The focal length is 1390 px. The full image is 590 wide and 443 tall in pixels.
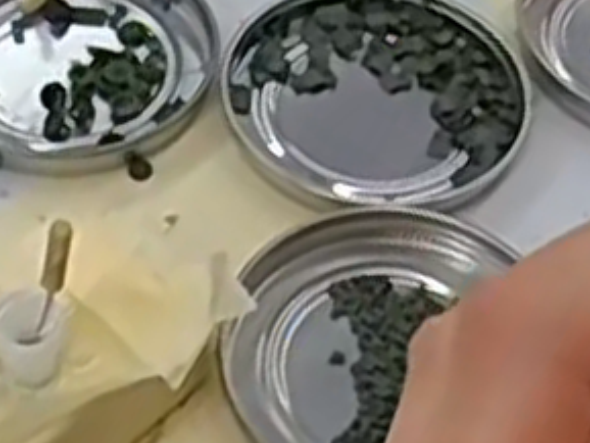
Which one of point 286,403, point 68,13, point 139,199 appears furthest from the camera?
point 68,13

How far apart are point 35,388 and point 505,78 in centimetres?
16.4

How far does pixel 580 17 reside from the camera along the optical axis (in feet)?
1.308

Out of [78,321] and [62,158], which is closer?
[78,321]

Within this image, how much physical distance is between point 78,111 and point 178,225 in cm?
4.6

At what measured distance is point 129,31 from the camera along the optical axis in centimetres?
38.2

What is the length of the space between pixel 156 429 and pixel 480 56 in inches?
5.63

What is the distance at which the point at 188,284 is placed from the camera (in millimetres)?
292

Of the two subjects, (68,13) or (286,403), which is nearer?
(286,403)

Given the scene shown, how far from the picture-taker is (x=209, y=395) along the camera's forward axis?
31.0 centimetres

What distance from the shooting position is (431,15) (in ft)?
1.271

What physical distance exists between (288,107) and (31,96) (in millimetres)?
68

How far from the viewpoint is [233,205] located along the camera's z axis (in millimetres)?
347

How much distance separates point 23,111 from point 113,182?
1.30 inches

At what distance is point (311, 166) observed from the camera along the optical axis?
0.356 metres

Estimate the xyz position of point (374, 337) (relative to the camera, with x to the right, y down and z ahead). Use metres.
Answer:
(0.019, 0.027, 0.326)

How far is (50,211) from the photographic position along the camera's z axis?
343mm

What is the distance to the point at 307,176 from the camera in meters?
0.354

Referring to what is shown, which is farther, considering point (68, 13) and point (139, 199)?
point (68, 13)

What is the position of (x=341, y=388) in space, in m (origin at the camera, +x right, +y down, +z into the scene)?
(0.011, 0.038, 0.318)

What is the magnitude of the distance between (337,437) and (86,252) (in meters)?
0.069

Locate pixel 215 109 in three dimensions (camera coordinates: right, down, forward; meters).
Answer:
(-0.021, -0.029, 0.364)

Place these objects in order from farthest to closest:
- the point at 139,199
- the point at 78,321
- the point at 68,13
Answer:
the point at 68,13 > the point at 139,199 > the point at 78,321
